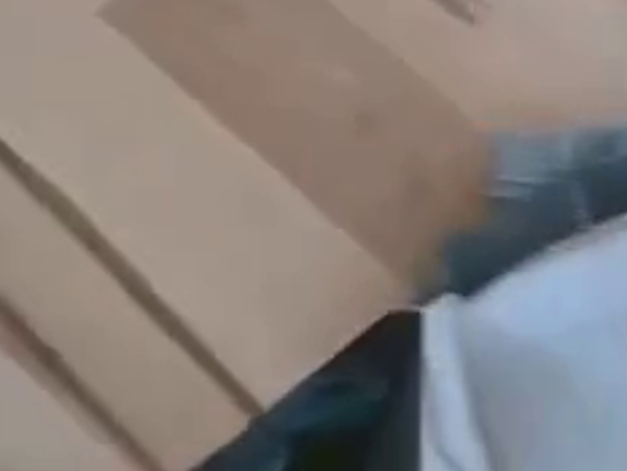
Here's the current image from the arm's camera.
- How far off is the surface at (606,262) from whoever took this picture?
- 172mm.
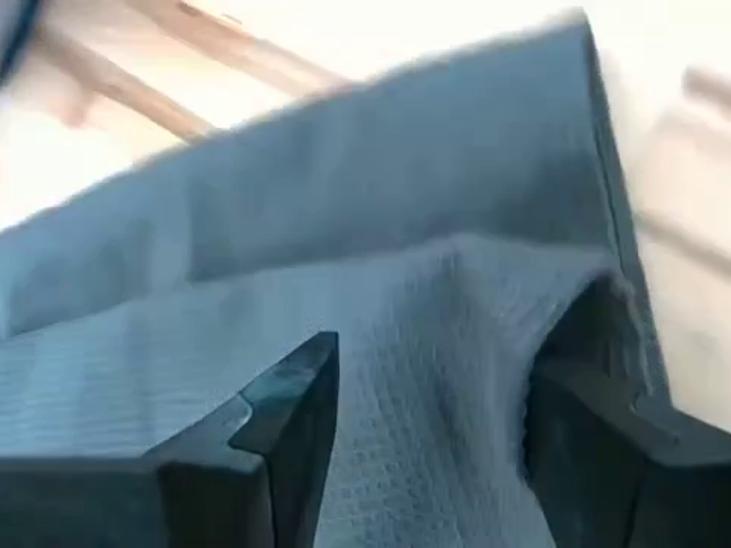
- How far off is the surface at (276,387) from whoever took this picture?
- 77mm.
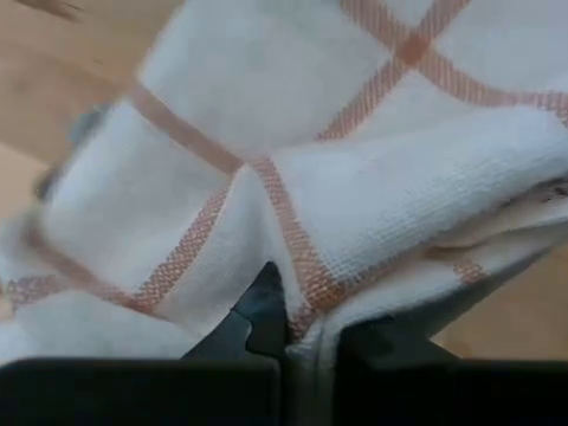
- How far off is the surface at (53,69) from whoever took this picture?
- 160mm.
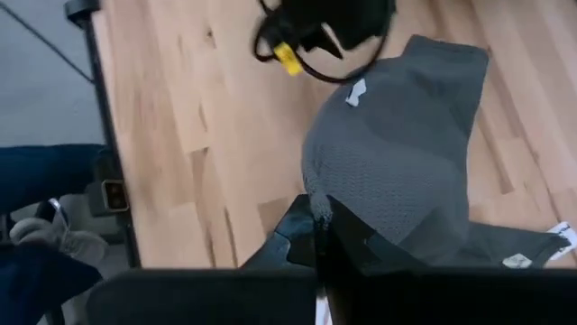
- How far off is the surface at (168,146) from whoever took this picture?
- 439mm.
